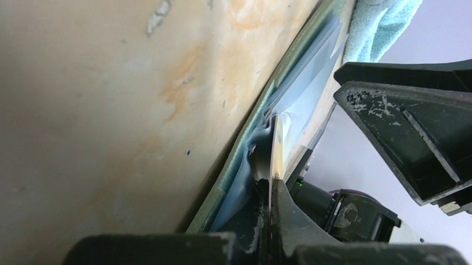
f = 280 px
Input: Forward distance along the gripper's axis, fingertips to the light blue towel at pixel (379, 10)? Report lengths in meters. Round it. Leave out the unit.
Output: 0.14
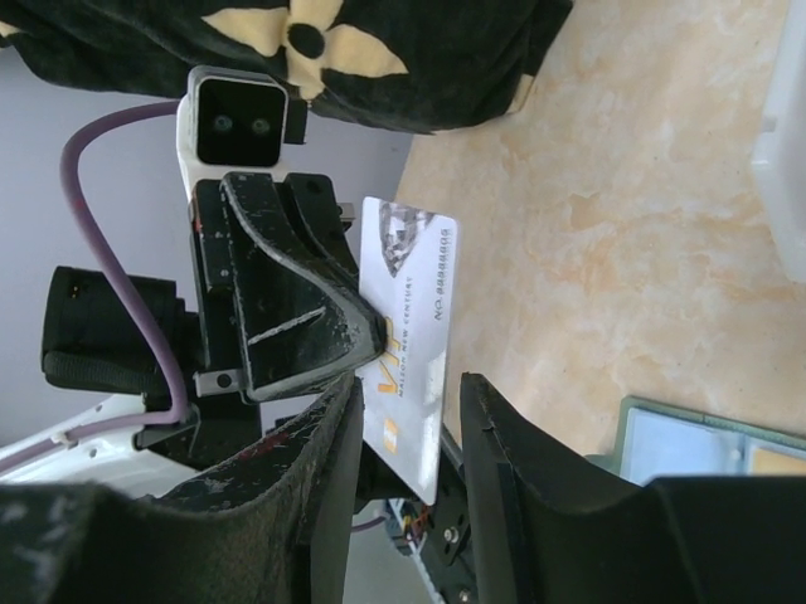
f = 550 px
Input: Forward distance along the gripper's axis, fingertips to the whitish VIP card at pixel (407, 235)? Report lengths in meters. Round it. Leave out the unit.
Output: 0.04
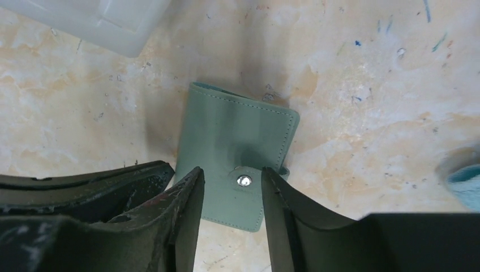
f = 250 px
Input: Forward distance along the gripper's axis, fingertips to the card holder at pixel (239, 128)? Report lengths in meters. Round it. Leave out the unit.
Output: 0.03
